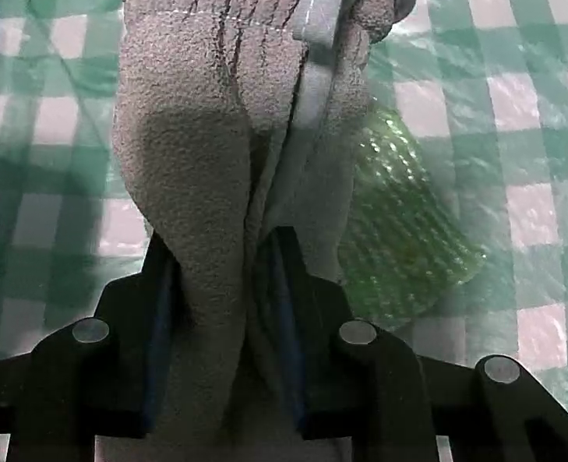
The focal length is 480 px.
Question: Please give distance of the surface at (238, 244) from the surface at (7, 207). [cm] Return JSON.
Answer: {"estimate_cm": 23.9}

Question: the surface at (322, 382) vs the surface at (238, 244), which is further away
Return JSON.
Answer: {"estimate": "surface at (238, 244)"}

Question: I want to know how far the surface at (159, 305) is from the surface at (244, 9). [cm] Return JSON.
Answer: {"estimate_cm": 6.7}

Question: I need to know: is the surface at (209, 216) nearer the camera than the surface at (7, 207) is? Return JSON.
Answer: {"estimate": true}

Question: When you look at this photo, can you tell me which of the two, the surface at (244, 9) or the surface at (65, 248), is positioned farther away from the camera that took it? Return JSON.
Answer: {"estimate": "surface at (65, 248)"}

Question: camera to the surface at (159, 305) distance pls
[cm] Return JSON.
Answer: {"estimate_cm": 9.0}

